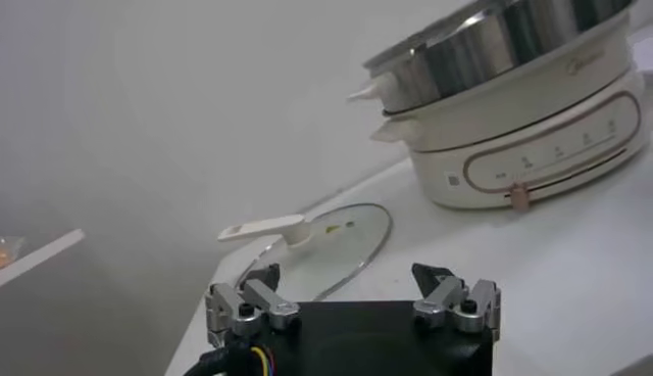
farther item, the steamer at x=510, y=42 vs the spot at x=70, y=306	the spot at x=70, y=306
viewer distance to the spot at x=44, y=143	28.2 in
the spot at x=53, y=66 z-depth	26.8 in
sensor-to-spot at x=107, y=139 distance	28.6 in
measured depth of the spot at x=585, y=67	11.7 in
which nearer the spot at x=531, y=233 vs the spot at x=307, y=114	the spot at x=531, y=233
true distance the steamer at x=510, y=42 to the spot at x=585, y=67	2.7 in
